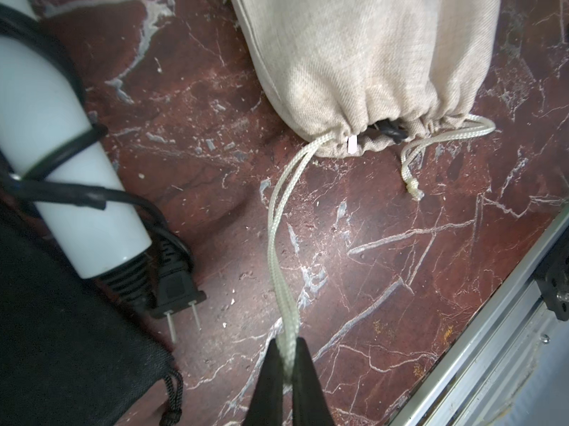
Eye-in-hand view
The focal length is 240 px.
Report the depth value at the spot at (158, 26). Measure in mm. 144
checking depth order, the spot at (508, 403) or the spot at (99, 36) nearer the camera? spot at (99, 36)
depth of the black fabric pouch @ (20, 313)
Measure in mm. 125
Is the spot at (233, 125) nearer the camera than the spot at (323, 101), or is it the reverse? spot at (323, 101)
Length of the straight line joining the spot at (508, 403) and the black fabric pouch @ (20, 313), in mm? 420
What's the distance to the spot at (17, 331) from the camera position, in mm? 125
